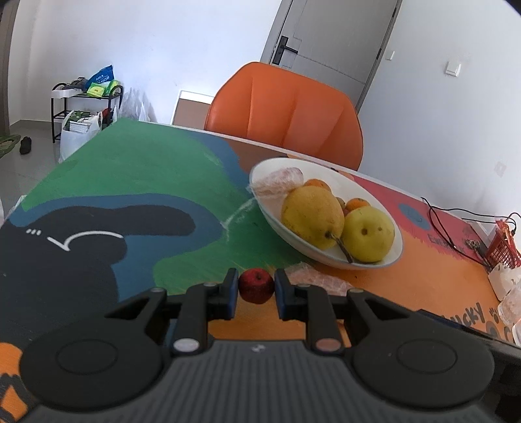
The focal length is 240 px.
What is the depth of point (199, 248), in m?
0.213
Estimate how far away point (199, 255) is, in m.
0.206
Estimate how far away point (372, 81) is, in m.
1.562
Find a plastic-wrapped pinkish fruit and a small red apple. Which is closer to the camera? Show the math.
Plastic-wrapped pinkish fruit: at (281, 181), depth ≈ 22.8 cm
Small red apple: at (256, 282), depth ≈ 12.9 cm
Depths: 12.9 < 22.8
Closer: small red apple
